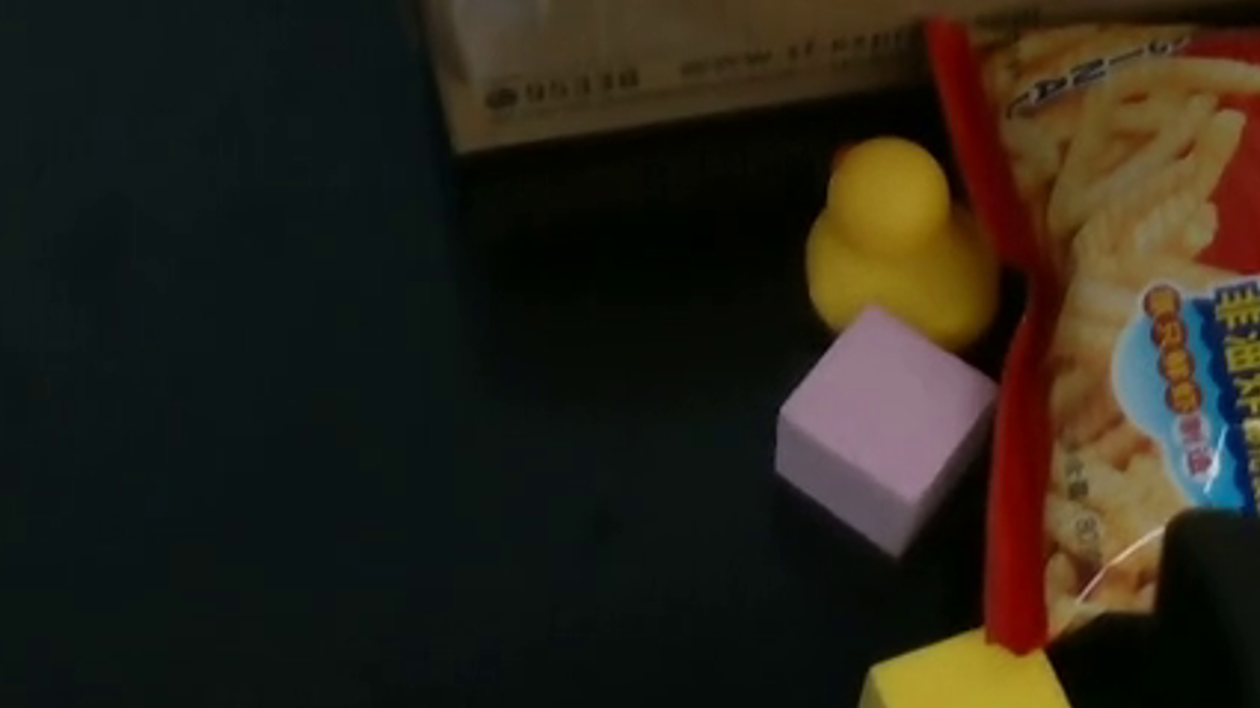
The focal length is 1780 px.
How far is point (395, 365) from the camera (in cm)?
46.2
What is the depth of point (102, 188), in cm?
49.9
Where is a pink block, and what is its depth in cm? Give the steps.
Pixel: (887, 416)
Endpoints: (825, 506), (939, 346)
Size in the image = sqrt((939 - 825)**2 + (506 - 346)**2) = 196 px
True size ~ 4.7 cm
Depth = focal length * true size / size in the image = 1780 * 4.7 / 196 = 42.7 cm
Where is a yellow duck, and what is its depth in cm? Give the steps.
Pixel: (887, 244)
Endpoints: (895, 315), (922, 149)
Size in the image = sqrt((922 - 895)**2 + (315 - 149)**2) = 168 px
True size ~ 4.2 cm
Depth = focal length * true size / size in the image = 1780 * 4.2 / 168 = 44.5 cm
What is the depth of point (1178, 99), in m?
0.403
